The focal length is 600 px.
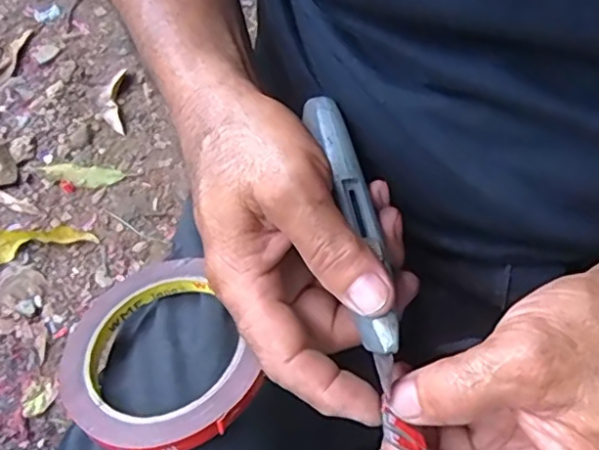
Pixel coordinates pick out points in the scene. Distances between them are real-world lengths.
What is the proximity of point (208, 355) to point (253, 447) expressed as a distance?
0.156 feet

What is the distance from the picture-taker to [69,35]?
0.968m

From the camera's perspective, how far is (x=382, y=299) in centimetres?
22.1

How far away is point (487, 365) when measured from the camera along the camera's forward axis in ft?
0.687

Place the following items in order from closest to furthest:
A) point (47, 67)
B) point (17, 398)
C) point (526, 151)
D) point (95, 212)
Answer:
point (526, 151), point (17, 398), point (95, 212), point (47, 67)

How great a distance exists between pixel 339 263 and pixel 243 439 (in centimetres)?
10.9

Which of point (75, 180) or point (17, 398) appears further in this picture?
point (75, 180)

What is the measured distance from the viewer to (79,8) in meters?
1.001

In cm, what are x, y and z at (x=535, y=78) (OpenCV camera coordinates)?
(9.3, -5.8, 23.6)

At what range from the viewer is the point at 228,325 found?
1.002ft

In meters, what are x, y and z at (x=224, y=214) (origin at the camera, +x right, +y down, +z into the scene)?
(-0.029, -0.004, 0.231)

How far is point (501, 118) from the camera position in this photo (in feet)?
0.840

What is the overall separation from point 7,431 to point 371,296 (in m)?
0.606

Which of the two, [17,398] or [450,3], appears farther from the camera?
[17,398]

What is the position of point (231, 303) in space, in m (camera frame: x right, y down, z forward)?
(-0.027, 0.031, 0.236)

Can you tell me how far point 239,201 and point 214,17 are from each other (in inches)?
4.23

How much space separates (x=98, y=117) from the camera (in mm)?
883

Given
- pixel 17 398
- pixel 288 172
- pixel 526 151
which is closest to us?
pixel 288 172

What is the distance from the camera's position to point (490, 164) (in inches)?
10.60

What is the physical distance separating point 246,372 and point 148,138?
0.659 meters

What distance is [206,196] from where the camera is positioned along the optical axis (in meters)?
0.235

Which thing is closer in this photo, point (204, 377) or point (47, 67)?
point (204, 377)

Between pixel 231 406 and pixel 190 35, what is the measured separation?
0.164 m
